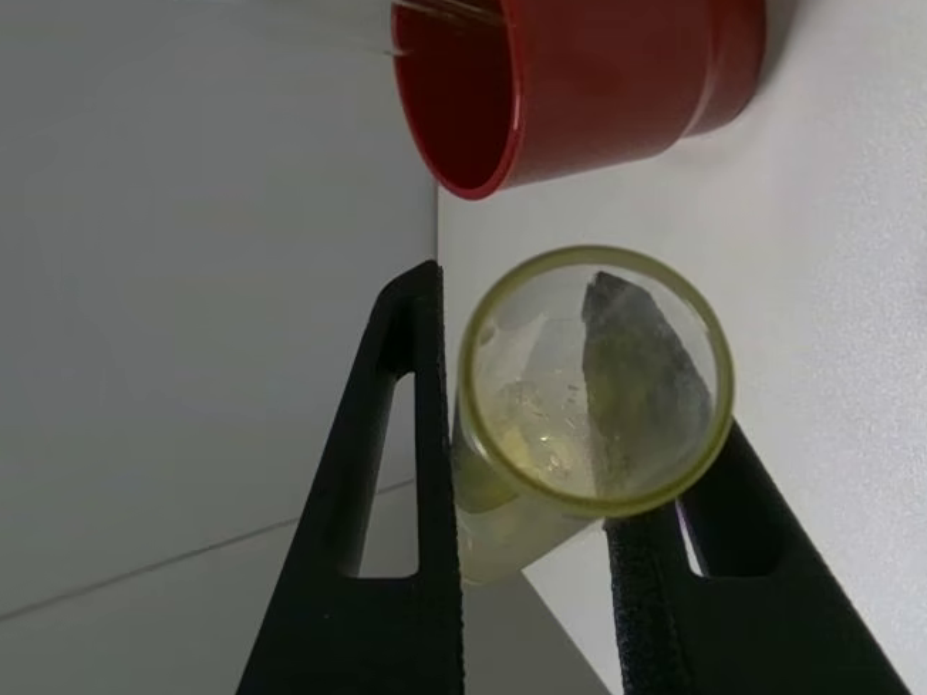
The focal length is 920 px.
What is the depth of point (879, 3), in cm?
23.5
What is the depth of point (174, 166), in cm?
44.8
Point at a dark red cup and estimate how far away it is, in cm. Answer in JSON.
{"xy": [552, 94], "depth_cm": 24.2}
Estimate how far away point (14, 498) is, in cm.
50.0
